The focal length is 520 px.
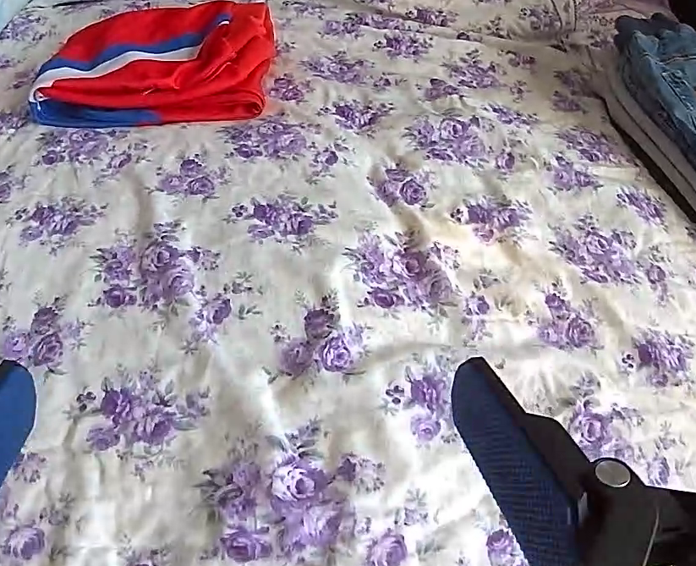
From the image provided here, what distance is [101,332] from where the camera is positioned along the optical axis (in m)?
0.263

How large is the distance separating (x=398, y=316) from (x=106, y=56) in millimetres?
355

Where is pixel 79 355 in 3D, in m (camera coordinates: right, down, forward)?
(-0.141, 0.042, 0.250)

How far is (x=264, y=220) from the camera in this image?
1.103ft

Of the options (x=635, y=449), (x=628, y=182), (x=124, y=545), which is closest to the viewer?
(x=124, y=545)

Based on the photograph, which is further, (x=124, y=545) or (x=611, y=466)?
(x=124, y=545)

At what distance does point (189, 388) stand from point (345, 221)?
6.08 inches

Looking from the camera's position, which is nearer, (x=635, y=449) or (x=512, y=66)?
(x=635, y=449)

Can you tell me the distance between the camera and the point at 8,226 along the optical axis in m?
0.303

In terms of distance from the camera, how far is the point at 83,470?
8.22 inches

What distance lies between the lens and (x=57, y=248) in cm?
30.0

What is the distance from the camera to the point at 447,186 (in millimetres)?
389

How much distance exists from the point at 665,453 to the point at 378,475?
170 millimetres

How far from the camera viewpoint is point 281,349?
0.272 m

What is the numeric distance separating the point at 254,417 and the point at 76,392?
0.302 ft

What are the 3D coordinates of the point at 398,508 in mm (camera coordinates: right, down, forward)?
(26, 100, 218)

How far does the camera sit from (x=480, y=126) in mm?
436

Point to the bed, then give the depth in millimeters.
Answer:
(243, 233), 325 millimeters
